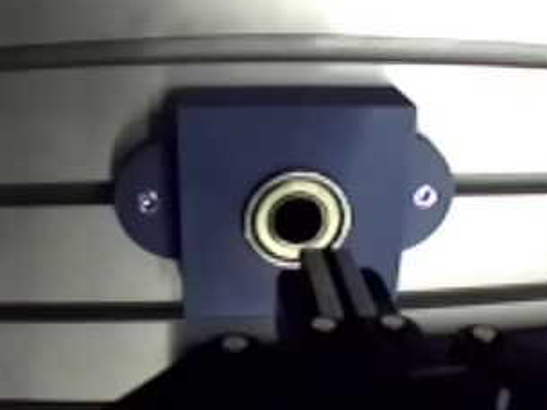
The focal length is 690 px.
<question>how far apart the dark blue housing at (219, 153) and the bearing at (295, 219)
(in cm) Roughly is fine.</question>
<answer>3 centimetres</answer>
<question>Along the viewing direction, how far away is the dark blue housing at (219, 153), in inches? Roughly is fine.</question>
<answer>8 inches</answer>
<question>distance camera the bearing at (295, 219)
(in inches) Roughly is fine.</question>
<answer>9 inches</answer>
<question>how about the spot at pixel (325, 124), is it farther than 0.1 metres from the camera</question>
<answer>Yep</answer>
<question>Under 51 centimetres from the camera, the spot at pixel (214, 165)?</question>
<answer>Yep</answer>
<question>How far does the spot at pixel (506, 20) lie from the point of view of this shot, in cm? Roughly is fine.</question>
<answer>23 centimetres</answer>
